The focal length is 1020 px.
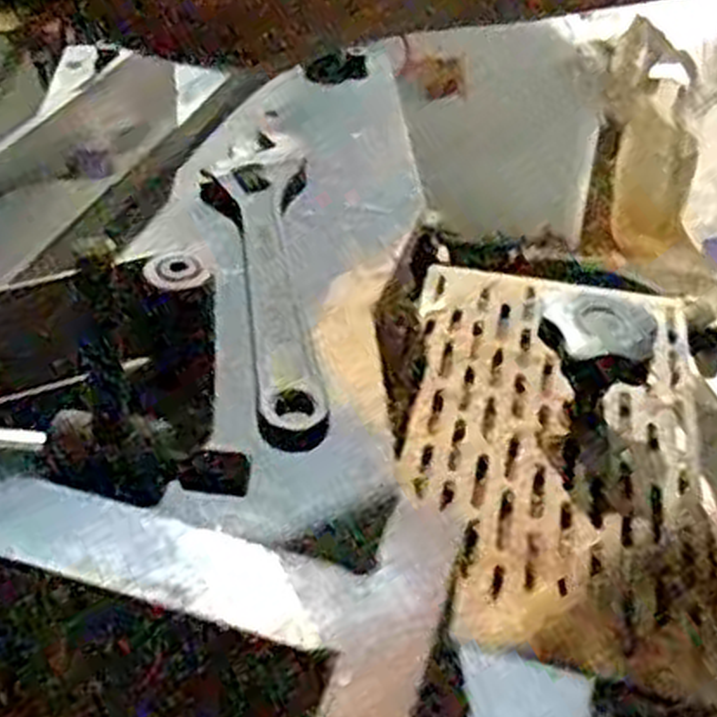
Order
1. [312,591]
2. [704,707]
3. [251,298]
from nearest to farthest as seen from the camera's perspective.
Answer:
[312,591]
[704,707]
[251,298]

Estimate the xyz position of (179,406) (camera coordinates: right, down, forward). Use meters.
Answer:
(-0.058, 0.014, 0.343)

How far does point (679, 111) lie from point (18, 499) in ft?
2.740

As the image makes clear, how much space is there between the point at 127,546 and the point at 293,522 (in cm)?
13.6

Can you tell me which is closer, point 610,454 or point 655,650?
point 655,650

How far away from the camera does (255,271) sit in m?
0.413

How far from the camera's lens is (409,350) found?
48.3cm

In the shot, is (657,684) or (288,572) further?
(657,684)

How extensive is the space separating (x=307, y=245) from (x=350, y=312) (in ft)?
0.173

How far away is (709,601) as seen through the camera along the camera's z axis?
38.5 centimetres

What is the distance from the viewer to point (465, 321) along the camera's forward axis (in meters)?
0.499

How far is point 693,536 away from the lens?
40.7 cm

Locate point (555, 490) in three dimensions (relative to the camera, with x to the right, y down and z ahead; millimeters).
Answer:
(78, 50, 420)

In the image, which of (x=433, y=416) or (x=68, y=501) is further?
(x=433, y=416)

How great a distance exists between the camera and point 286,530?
31.5 centimetres

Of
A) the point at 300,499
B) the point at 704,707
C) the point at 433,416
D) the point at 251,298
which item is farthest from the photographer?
the point at 433,416

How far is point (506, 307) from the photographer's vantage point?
20.00 inches

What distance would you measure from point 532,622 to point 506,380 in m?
0.121

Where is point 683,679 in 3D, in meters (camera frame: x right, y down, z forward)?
(0.108, 0.104, 0.365)

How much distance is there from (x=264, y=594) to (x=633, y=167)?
0.870 metres

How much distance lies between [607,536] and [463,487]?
0.057 meters

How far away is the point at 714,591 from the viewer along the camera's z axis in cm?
38.9

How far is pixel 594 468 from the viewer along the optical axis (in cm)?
42.8
